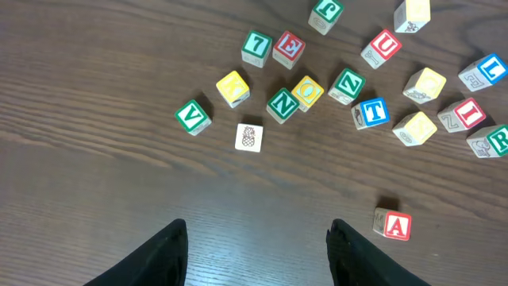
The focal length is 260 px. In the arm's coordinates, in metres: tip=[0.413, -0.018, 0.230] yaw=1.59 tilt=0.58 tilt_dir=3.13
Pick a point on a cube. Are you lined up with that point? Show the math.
Cube: at (486, 71)
Spot straight below the gripper: (250, 192)
Error right in the picture ≈ 0.287 m
Error up in the picture ≈ 0.150 m
Picture right, in the arm's axes = (cos(yaw), sin(yaw)) = (cos(1.59), sin(1.59)) = (-0.019, 1.000)
Picture up, in the arm's axes = (-sin(yaw), cos(yaw)) = (-1.000, -0.019)
Move = error right × picture right + error up × picture up = 0.287 × (-0.019, 1.000) + 0.150 × (-1.000, -0.019) = (-0.155, 0.284) m
Goal = tip + move = (0.413, -0.018) + (-0.155, 0.284) = (0.258, 0.266) m
Distance to move = √((-0.155)² + 0.284²) = 0.324 m
Lined up (within 0.02 m)? 0.324 ≥ 0.02, so no
